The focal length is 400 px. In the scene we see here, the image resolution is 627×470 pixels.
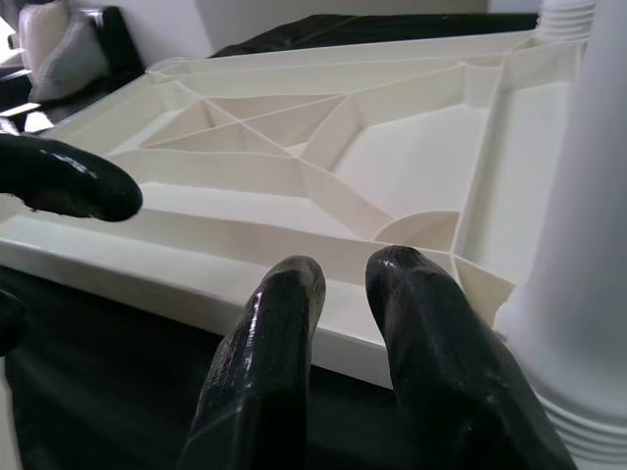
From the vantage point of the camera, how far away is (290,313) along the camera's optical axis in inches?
2.72

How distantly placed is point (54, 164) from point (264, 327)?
121 mm

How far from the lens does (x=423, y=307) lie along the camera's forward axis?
69mm

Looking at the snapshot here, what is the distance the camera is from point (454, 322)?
64mm

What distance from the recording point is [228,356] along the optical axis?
0.211ft

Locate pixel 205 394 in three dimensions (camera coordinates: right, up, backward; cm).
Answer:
(-1.7, -2.5, -6.2)

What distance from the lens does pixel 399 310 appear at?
0.077 metres

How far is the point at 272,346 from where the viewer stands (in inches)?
2.45

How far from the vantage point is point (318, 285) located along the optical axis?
0.287 feet

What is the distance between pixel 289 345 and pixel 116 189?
4.39 inches

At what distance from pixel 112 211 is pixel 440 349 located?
130 millimetres

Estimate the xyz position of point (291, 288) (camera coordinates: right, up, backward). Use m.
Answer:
(-0.004, -0.011, -0.077)

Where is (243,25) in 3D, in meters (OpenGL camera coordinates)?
(-0.142, 0.425, -0.813)

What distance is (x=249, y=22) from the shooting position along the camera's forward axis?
2.658ft

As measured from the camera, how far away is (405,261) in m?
0.086
